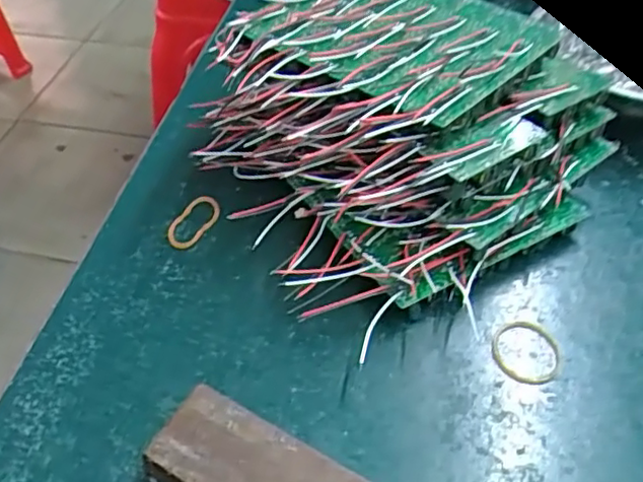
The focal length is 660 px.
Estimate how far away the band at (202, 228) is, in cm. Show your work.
Endpoints: (215, 200), (170, 246)
Physical span ~ 3.4 cm
Span in the image = sqrt((215 - 170)**2 + (246 - 200)**2) = 64 px
Depth = focal length * physical span / span in the image = 660 * 3.4 / 64 = 35.1 cm
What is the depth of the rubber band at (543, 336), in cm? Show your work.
Endpoints: (491, 353), (561, 353)
Physical span ~ 3.0 cm
Span in the image = 561 - 491 = 70 px
Depth = focal length * physical span / span in the image = 660 * 3.0 / 70 = 28.3 cm
